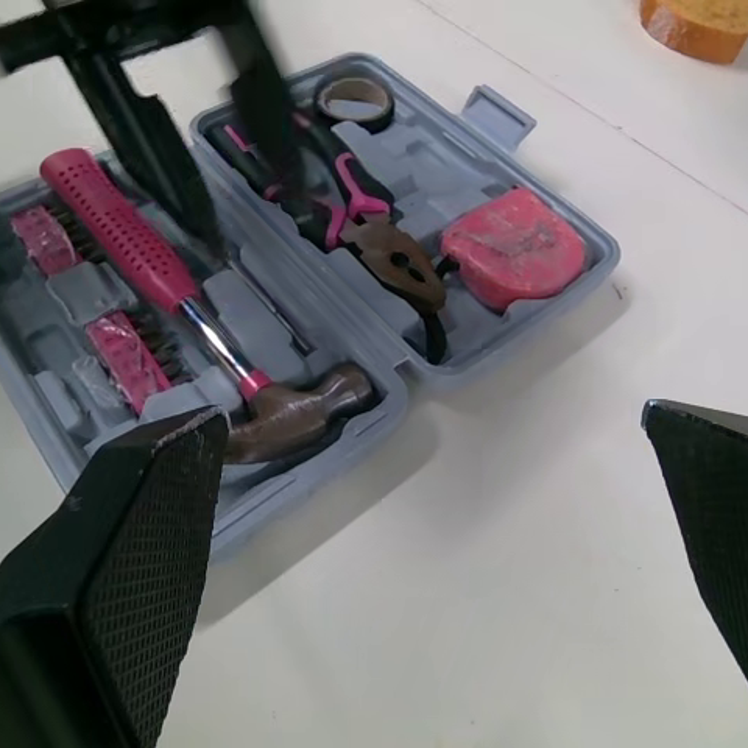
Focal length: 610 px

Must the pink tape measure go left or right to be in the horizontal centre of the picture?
left

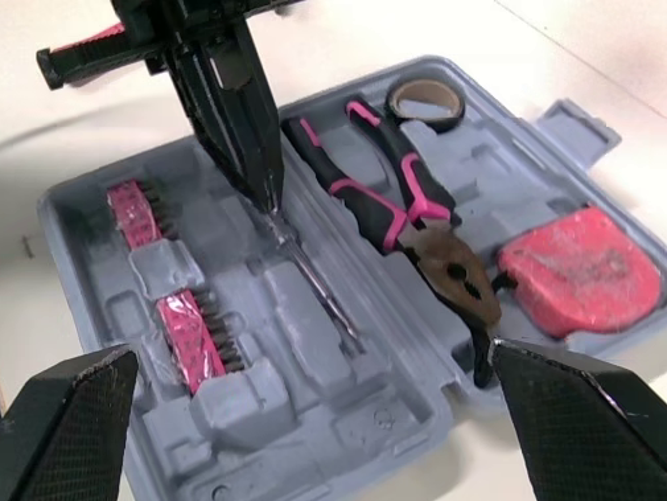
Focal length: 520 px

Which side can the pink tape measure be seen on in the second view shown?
right

